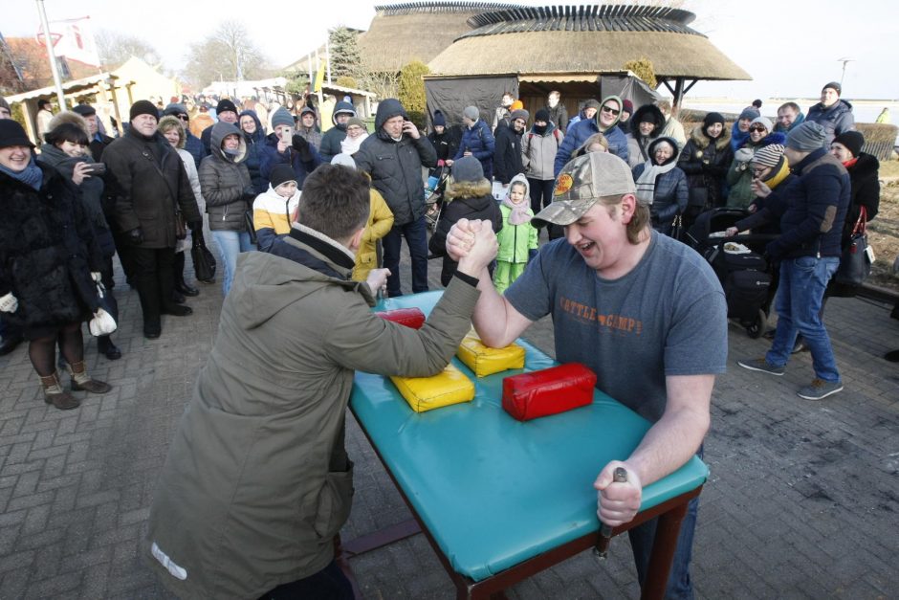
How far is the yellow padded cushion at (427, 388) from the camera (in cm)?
172.4
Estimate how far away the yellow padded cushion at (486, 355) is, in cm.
199.9
